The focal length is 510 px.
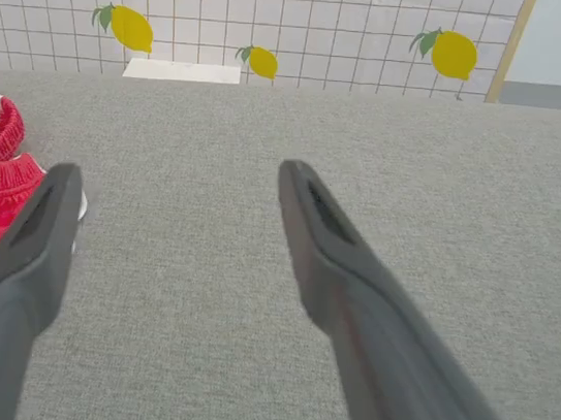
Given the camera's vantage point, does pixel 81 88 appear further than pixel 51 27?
No

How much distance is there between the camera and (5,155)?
286 millimetres

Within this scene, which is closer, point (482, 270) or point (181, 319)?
point (181, 319)

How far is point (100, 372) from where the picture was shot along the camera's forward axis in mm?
222

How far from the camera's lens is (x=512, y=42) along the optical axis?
935mm

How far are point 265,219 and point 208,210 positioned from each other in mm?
34

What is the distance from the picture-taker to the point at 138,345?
0.767ft

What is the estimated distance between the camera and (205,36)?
0.903m

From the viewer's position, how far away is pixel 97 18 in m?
0.865

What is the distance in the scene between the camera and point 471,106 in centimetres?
45.1

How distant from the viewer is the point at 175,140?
14.08 inches

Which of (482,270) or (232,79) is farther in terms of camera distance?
(232,79)

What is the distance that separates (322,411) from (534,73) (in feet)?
3.752

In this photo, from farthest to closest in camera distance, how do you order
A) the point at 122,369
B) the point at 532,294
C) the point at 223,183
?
the point at 223,183, the point at 532,294, the point at 122,369

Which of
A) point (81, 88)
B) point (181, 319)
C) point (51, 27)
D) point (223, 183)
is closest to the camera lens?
point (181, 319)

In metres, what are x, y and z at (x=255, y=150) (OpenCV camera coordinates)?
(-0.018, -0.043, 0.363)

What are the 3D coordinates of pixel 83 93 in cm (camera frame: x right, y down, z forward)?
(-16.7, -10.0, 40.3)

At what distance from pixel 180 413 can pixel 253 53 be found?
808mm

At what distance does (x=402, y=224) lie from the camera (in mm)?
323

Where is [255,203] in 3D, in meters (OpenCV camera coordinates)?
(-0.016, -0.005, 0.317)

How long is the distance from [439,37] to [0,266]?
0.960 meters

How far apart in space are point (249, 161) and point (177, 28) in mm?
639

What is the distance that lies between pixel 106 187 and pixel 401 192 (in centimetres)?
18.8
